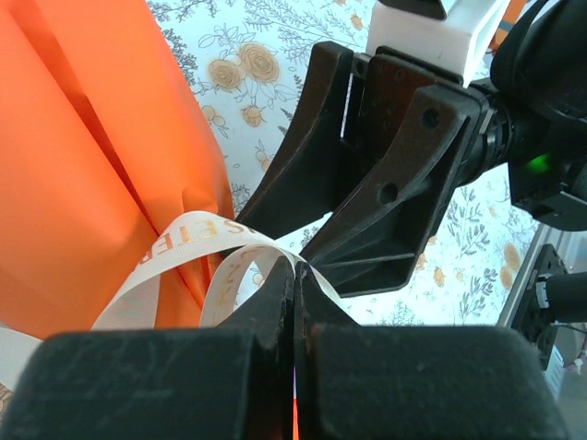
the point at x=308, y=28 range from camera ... 0.369 m
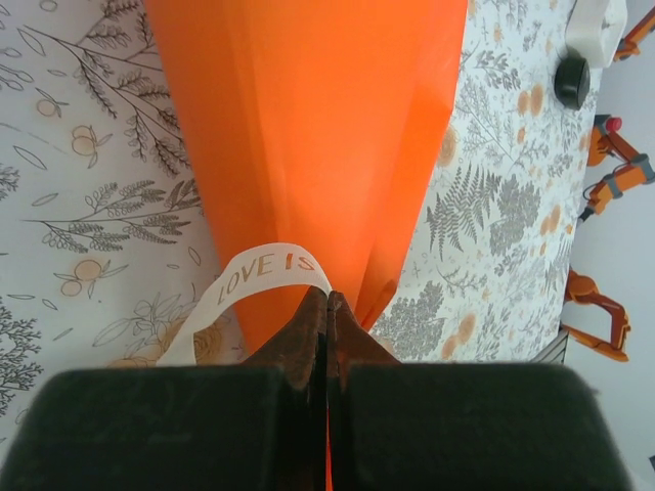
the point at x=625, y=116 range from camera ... 0.702 m
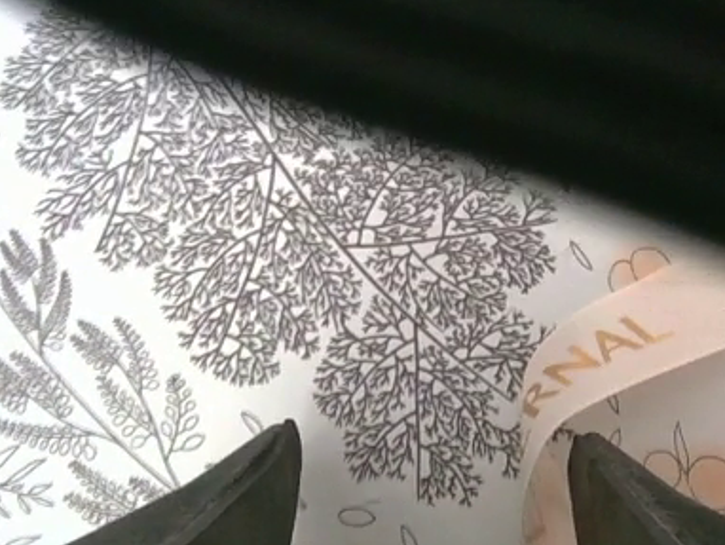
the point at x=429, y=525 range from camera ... 0.151 m
